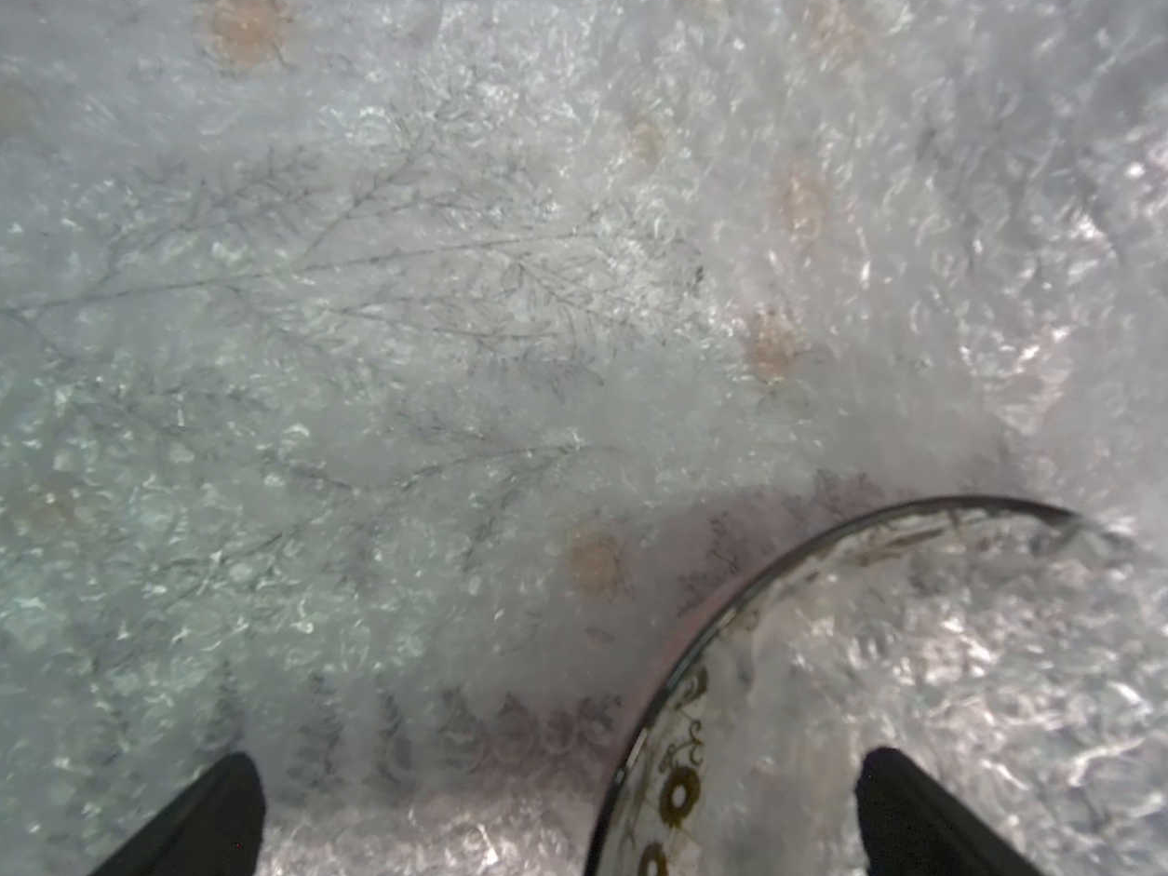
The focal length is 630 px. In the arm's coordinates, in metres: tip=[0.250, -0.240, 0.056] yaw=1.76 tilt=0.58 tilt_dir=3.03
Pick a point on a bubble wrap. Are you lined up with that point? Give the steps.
Bubble wrap: pixel (260, 365)
Going straight down, the gripper lands at: (516, 686)
Offset right in the picture ≈ -0.055 m
Offset up in the picture ≈ 0.064 m
Picture right, in the arm's axes = (cos(yaw), sin(yaw)) = (cos(1.76), sin(1.76)) = (-0.188, 0.982)
Picture up, in the arm's axes = (-sin(yaw), cos(yaw)) = (-0.982, -0.188)
Move = offset right × picture right + offset up × picture up = -0.055 × (-0.188, 0.982) + 0.064 × (-0.982, -0.188) = (-0.053, -0.066) m
New position = tip + move = (0.250, -0.240) + (-0.053, -0.066) = (0.197, -0.306) m
Length of the move = √((-0.053)² + (-0.066)²) = 0.085 m
Lined up (within 0.02 m)? 0.085 ≥ 0.02, so no
